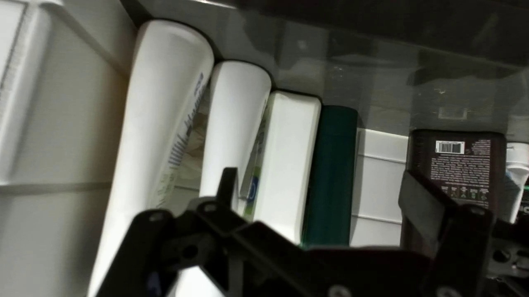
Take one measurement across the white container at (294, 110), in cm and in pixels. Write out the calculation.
Physical size ≈ 4.2 cm
Edges: (262, 163), (309, 170)
Size in the image = √((309 - 262)² + (170 - 163)²) = 48 px
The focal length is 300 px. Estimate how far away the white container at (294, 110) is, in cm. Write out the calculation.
Distance from the camera = focal length × physical size / size in the image = 300 × 4.2 / 48 = 26.2 cm
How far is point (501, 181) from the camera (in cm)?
28.5
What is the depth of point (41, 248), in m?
0.140
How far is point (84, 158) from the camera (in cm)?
16.5
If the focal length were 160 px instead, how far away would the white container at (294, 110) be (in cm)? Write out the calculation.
Distance from the camera = focal length × physical size / size in the image = 160 × 4.2 / 48 = 14.0 cm
